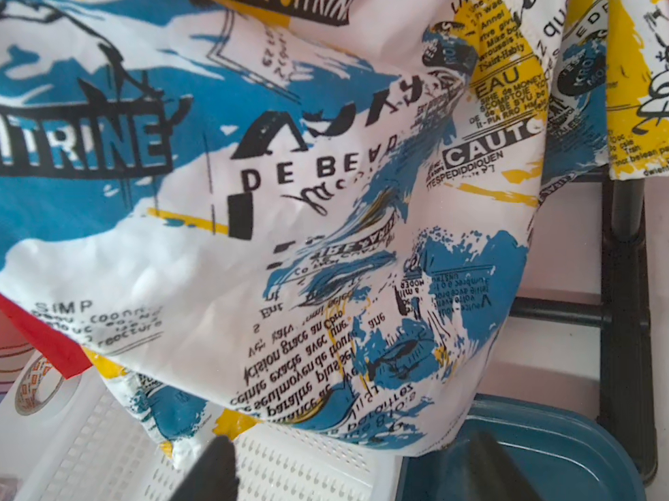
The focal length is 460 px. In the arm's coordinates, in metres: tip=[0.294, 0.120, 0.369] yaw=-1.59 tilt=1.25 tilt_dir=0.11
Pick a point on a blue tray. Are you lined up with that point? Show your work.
Blue tray: at (567, 453)
Where the gripper would land if it went straight down: below the image
Offset right in the image ≈ 0.063 m
Offset up in the image ≈ 0.092 m
Image right, in the arm's axes = (cos(yaw), sin(yaw)) = (cos(-1.59), sin(-1.59)) = (-0.019, -1.000)
Image up, in the arm's axes = (-sin(yaw), cos(yaw)) = (1.000, -0.019)
Move = offset right · image right + offset up · image up = 0.063 · (-0.019, -1.000) + 0.092 · (1.000, -0.019) = (0.091, -0.065) m
Goal = tip + move = (0.294, 0.120) + (0.091, -0.065) = (0.385, 0.055) m
Distance to move = √(0.091² + (-0.065)²) = 0.112 m
Lined up (within 0.02 m)? 0.112 ≥ 0.02, so no
